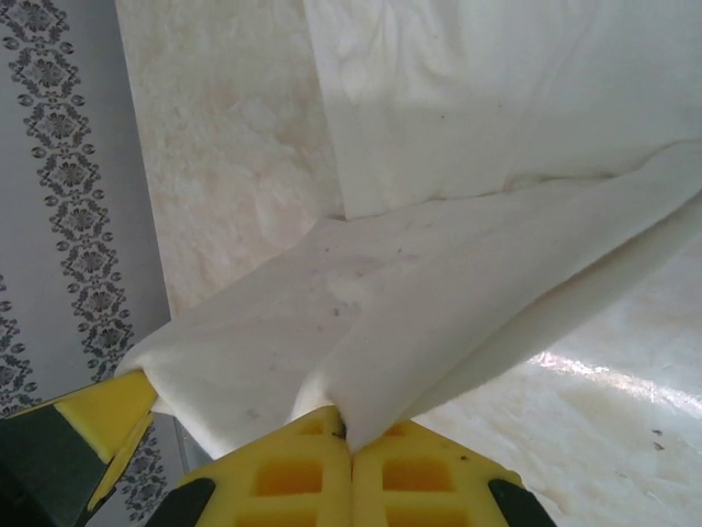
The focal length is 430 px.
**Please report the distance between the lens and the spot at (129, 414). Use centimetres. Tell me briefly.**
Maybe 20.0 cm.

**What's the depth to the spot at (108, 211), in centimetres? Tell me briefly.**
59.1 cm, roughly.

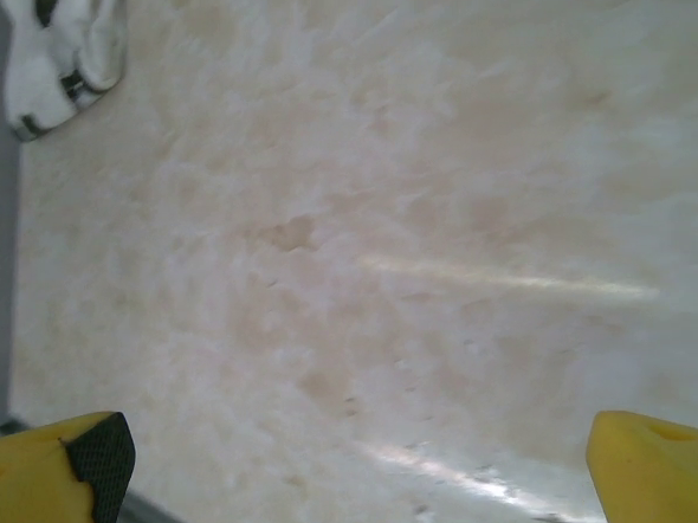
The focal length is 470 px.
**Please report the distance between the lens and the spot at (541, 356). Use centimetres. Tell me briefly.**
Maybe 25.5 cm.

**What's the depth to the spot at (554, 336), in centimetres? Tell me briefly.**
25.1 cm, roughly.

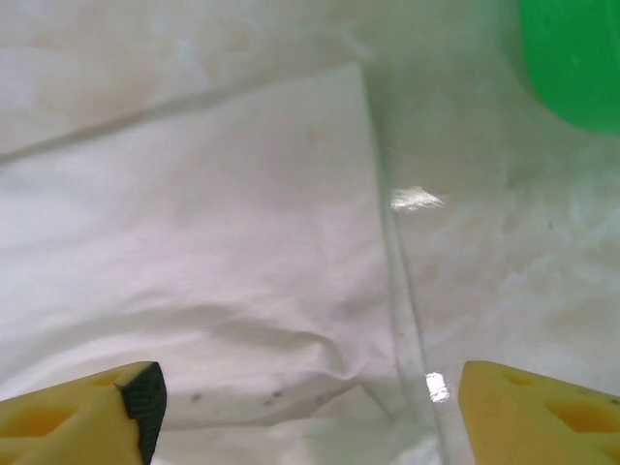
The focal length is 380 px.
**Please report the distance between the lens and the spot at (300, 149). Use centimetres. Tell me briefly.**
Maybe 14.7 cm.

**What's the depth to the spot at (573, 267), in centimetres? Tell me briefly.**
15.2 cm, roughly.

